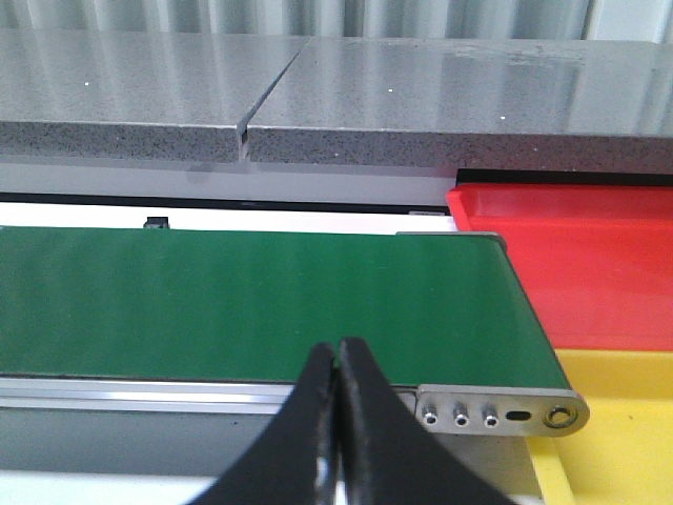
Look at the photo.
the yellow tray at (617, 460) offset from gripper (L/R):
right 15.5 centimeters
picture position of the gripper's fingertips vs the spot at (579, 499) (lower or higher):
higher
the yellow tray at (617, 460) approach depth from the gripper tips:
13.4 centimeters
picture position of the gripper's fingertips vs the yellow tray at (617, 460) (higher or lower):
higher
